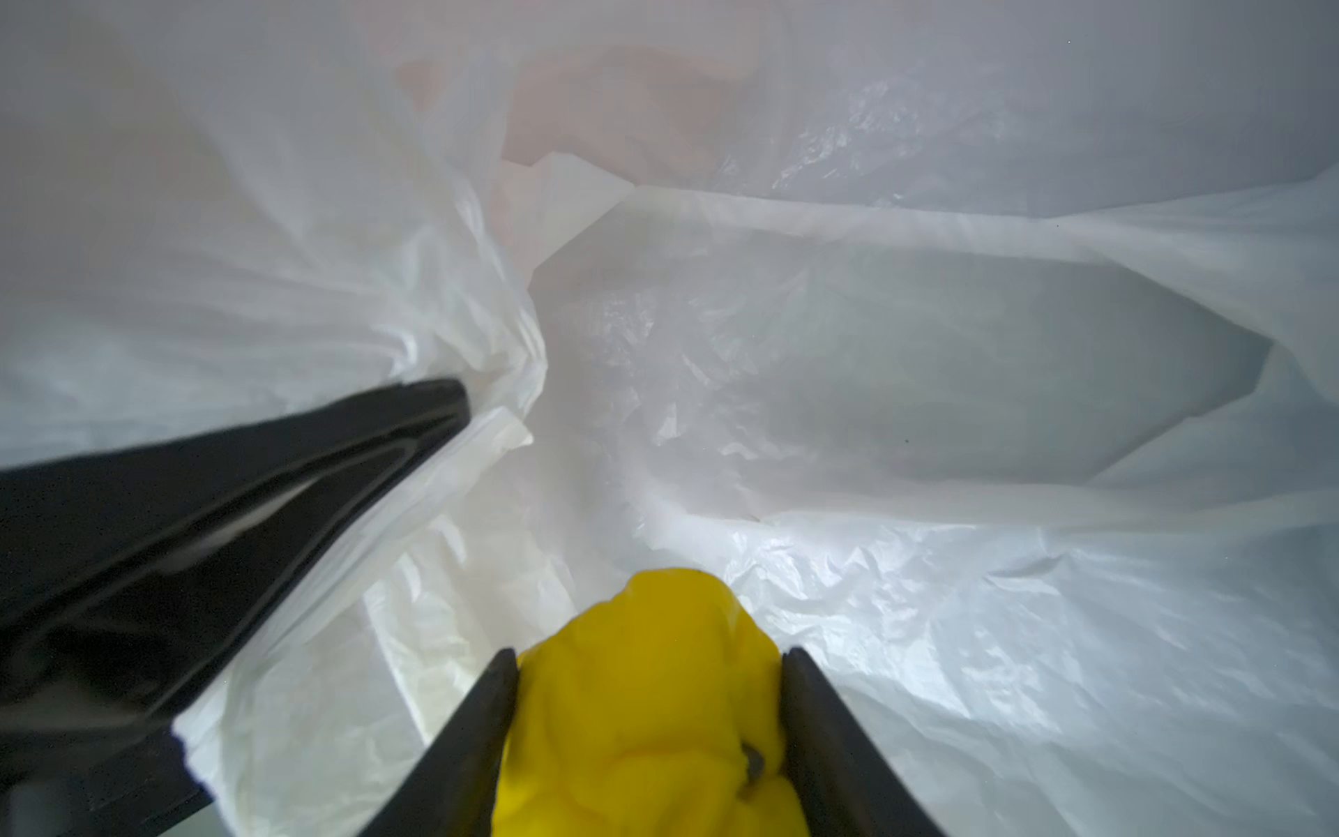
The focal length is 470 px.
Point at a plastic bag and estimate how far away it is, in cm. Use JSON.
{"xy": [983, 437], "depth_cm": 18.1}
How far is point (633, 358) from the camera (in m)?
0.241
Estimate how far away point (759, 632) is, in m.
0.090
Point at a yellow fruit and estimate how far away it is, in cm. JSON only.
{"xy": [648, 702], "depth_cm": 7.3}
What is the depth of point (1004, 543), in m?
0.177
